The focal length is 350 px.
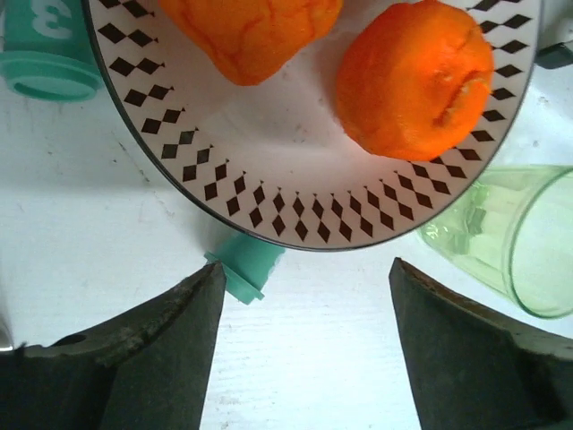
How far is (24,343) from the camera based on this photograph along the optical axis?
17.1 centimetres

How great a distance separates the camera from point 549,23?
0.694 ft

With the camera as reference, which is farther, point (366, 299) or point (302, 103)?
point (366, 299)

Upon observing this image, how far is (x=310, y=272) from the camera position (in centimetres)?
21.0

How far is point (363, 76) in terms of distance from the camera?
0.147 metres

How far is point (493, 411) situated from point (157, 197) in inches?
6.15

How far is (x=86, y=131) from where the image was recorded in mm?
158

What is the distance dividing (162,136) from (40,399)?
107 mm

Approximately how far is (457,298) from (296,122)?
0.379ft

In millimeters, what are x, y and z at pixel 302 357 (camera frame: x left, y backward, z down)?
(-10, -224, 90)

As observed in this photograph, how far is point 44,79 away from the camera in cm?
12.6

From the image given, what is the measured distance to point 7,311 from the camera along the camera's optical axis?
166 millimetres

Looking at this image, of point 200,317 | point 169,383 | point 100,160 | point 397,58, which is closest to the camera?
point 169,383

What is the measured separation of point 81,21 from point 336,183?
0.130 m

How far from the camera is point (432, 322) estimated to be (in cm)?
9.8

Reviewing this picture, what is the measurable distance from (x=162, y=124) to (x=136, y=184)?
1.78 inches

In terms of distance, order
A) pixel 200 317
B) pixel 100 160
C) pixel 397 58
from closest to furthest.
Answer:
pixel 200 317, pixel 397 58, pixel 100 160

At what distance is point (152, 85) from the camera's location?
13.8 centimetres

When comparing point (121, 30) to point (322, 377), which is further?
point (322, 377)

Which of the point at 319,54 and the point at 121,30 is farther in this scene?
the point at 319,54

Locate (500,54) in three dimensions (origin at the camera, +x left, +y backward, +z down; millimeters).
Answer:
(-100, -162, -76)

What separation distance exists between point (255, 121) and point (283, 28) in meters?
0.060

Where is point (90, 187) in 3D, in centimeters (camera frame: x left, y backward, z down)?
(9.2, -16.4, -1.4)
